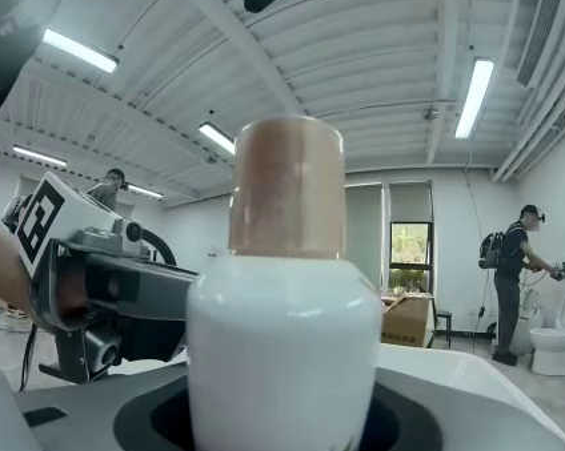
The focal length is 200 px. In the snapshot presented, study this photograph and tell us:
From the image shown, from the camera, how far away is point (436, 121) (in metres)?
2.22

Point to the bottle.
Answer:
[283, 327]

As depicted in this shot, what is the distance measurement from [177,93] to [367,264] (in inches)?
159.51

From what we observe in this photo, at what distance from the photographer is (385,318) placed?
6.334ft

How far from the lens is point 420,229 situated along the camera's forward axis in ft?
10.91

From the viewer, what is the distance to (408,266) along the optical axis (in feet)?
10.71

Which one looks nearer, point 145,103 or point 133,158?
point 145,103

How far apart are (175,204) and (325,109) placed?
4.66 meters

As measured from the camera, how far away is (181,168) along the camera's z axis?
4502 mm

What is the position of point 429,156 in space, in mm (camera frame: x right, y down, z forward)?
(2437, -1244, 3020)

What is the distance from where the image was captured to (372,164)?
3684 mm

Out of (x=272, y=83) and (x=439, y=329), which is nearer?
(x=272, y=83)

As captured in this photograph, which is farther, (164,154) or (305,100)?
(164,154)

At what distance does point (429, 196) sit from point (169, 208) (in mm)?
6353

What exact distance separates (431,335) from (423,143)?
2.96m

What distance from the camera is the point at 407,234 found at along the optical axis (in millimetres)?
3412

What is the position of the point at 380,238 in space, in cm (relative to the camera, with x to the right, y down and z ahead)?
(180.0, 19.9, 355.3)

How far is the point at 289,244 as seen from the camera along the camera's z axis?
6.9 cm
